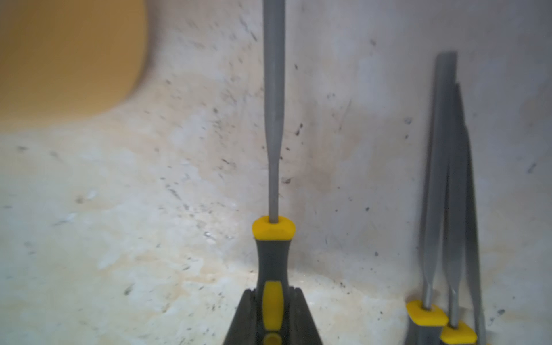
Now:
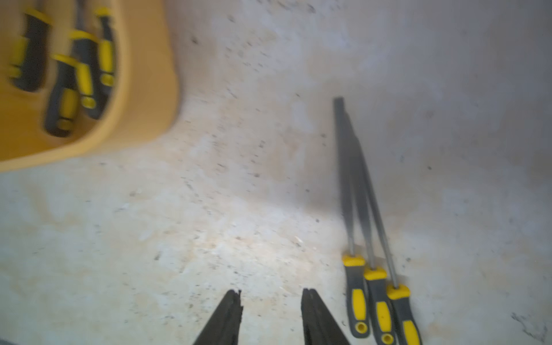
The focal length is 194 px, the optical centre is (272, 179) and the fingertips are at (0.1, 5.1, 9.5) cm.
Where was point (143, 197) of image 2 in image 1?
[99, 206]
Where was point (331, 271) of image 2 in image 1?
[386, 321]
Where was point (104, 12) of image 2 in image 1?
out of view
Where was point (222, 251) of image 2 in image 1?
[227, 288]
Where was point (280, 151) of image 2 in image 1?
[329, 143]
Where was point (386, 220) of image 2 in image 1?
[483, 259]
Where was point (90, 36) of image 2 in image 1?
out of view
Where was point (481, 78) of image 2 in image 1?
out of view
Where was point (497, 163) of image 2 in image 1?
out of view
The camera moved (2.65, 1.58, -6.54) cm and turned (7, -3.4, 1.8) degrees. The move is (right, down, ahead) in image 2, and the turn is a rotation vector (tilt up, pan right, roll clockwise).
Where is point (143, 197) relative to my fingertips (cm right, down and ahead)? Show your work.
Same point in image 1: (99, 206)
Lens distortion: small
With the camera's turn undone = (99, 206) rotated by (-7, 3.4, -1.8) degrees = (116, 234)
Parallax in y = 234 - 197 = 37 px
Pixels from centre = 234 - 179 = 55 px
Depth = (focal length * move down - pixels from centre * move ahead) / parallax = (194 * 1.58 - 55 * (-6.54)) / 37 = (306.52 - (-359.7)) / 37 = 666.22 / 37 = 18.0 cm
Right of the camera = (x - centre x) * depth / focal length = (143 - 272) * 18.0 / 194 = -12.0 cm
Down from the camera = (y - centre y) * depth / focal length = (197 - 179) * 18.0 / 194 = 1.7 cm
From the fingertips = (right, down, depth) - fingertips = (-12.0, 1.7, 18.0) - (0.1, 5.1, 9.5) = (-12.1, -3.4, 8.5) cm
Between the fingers? no
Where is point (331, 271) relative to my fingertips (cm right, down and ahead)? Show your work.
Same point in image 1: (386, 321)
Lens distortion: small
With the camera's turn undone = (386, 321) rotated by (-7, 3.4, -1.8) degrees = (421, 364)
Parallax in y = 364 - 271 = 93 px
Pixels from centre = 364 - 179 = 185 px
Depth = (focal length * move down - pixels from centre * move ahead) / parallax = (194 * 1.58 - 185 * (-6.54)) / 93 = (306.52 - (-1209.9)) / 93 = 1516.42 / 93 = 16.3 cm
Right of the camera: about 5.0 cm
Down from the camera: about 7.2 cm
From the fingertips = (right, down, depth) - fingertips = (5.0, 7.2, 16.3) - (0.1, 5.1, 9.5) = (4.9, 2.1, 6.8) cm
Between the fingers? no
